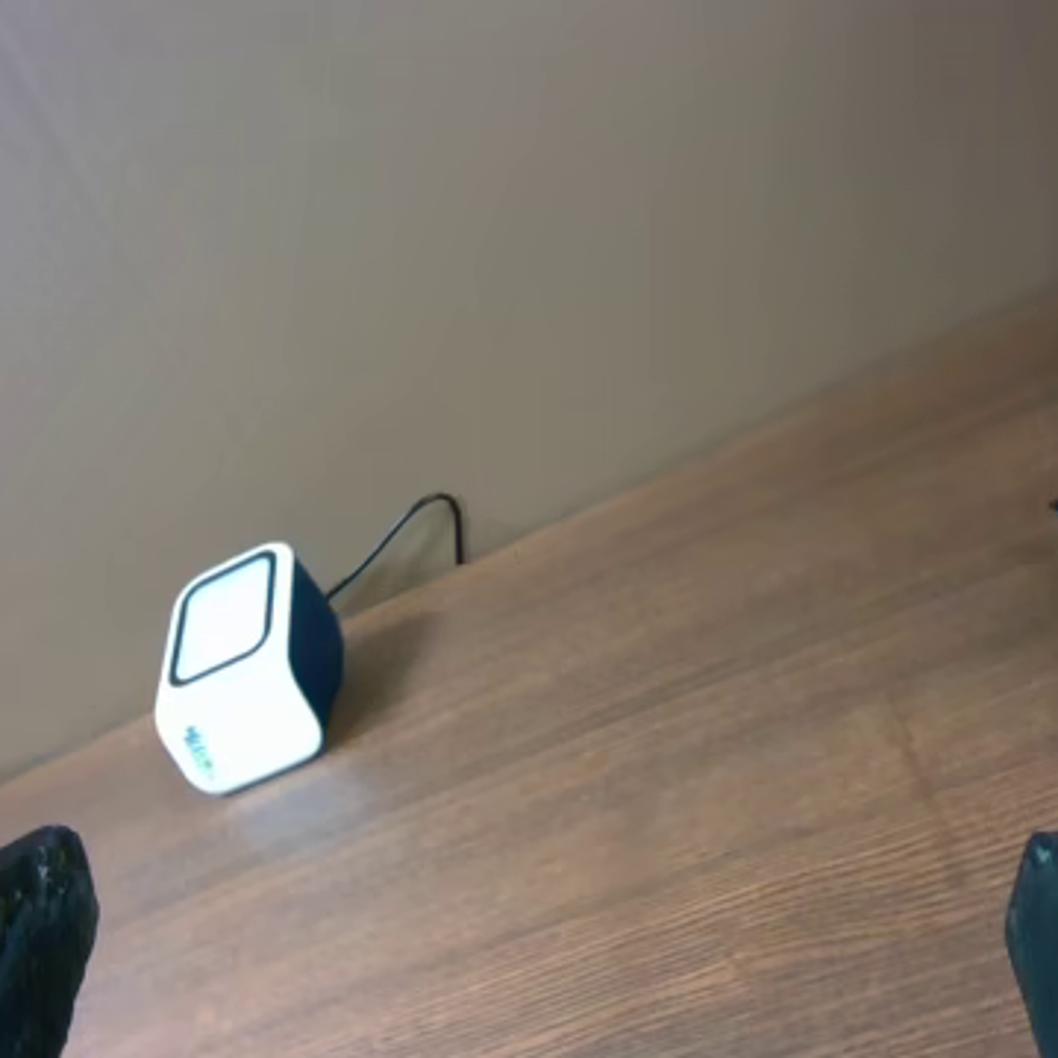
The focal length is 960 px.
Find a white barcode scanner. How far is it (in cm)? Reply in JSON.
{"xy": [257, 645], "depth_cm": 52.6}
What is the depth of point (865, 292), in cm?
59.1
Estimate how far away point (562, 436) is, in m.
0.628
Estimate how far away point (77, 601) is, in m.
0.671
